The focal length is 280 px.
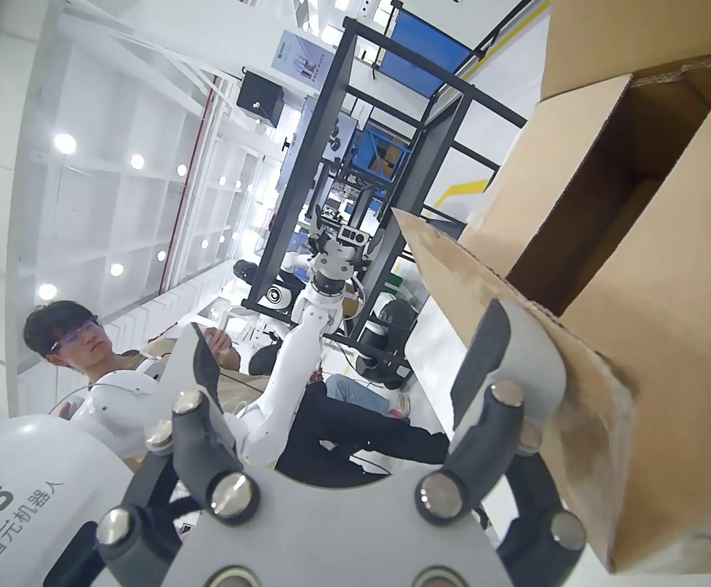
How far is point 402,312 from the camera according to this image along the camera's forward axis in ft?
5.747

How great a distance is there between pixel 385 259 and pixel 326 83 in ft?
1.607

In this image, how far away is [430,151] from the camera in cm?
82.6

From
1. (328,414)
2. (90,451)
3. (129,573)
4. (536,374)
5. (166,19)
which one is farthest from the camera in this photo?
(166,19)

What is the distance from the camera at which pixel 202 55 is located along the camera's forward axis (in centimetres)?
285.9

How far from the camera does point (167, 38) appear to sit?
108.47 inches

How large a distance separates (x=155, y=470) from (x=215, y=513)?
31mm

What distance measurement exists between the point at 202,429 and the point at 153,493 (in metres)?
0.019

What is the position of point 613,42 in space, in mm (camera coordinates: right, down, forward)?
(191, -185, 185)

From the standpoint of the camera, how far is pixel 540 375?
7.6 cm

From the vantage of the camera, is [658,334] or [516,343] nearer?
[516,343]

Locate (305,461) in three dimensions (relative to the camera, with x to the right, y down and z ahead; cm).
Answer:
(-18.8, 61.9, 102.0)

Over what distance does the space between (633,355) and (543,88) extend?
0.277 metres

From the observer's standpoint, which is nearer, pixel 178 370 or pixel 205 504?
pixel 205 504

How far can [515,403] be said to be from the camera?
71 mm

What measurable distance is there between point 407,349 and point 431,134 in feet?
2.289

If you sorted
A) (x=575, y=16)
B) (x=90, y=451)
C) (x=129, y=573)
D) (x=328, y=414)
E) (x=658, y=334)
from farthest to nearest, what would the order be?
(x=328, y=414)
(x=90, y=451)
(x=575, y=16)
(x=658, y=334)
(x=129, y=573)

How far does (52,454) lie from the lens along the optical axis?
0.897ft

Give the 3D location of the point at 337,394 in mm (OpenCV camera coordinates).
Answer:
(-99, 521, 1409)

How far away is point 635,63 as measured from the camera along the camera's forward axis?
17.3 cm

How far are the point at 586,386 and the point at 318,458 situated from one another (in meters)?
1.155

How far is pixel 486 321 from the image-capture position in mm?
95

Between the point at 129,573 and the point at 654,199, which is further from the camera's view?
the point at 654,199
